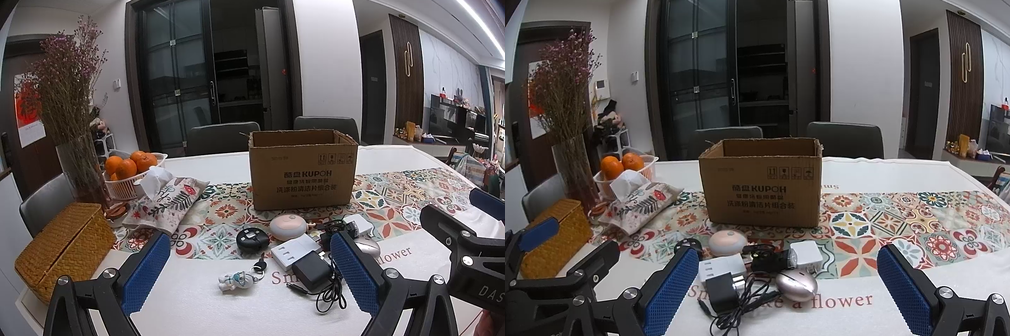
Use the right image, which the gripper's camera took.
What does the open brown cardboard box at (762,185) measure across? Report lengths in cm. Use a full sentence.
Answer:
The open brown cardboard box at (762,185) has a width of 22.8 cm.
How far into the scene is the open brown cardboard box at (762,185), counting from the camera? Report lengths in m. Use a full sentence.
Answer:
Measured from the camera, the open brown cardboard box at (762,185) is 0.391 m away.
